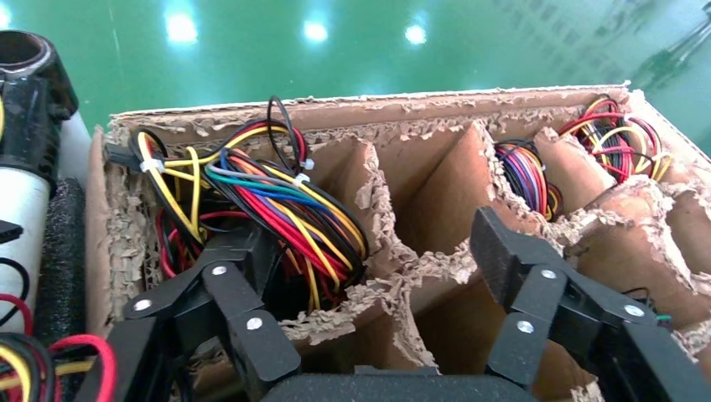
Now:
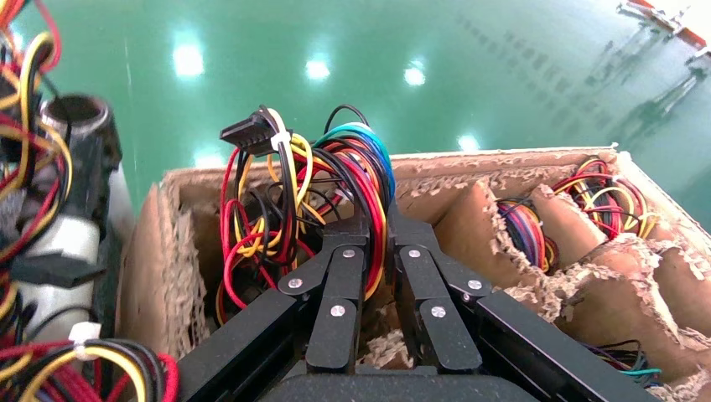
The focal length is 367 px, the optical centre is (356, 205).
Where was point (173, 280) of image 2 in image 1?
[119, 232]
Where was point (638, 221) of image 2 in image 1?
[651, 162]
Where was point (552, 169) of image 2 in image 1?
[558, 110]
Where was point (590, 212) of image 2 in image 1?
[598, 154]
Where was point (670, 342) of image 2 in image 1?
[681, 289]
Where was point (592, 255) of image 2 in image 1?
[599, 201]
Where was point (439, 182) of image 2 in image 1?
[432, 125]
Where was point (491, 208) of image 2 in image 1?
[488, 152]
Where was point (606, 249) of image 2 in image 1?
[615, 194]
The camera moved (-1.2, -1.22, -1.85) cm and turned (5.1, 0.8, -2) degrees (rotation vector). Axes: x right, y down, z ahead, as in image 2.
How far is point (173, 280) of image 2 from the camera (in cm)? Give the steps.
Same point in image 1: (119, 232)
Lens distortion: small
Without the rotation = (119, 232) rotated by (-5.1, -0.8, 2) degrees = (108, 257)
Parallax in x = 108 - 173 = -65 px
Pixels from centre = 108 - 356 = -248 px
Depth = (focal length × move right - pixels from centre × move ahead) / parallax = (367 × (-1.2) - (-248) × (-1.85)) / (-65) = (-440.4 - 458.8) / (-65) = -899.2 / (-65) = 13.8 cm
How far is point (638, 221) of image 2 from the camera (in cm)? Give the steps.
Same point in image 1: (651, 162)
Lens distortion: small
Without the rotation = (651, 162) rotated by (-5.1, -0.8, 2) degrees = (642, 205)
Parallax in y = 205 - 221 = -16 px
Pixels from centre = 205 - 205 = 0 px
Depth = (focal length × move down - pixels from centre × move ahead) / parallax = (367 × (-1.22) - 0 × (-1.85)) / (-16) = (-447.74 - 0) / (-16) = -447.74 / (-16) = 28.0 cm
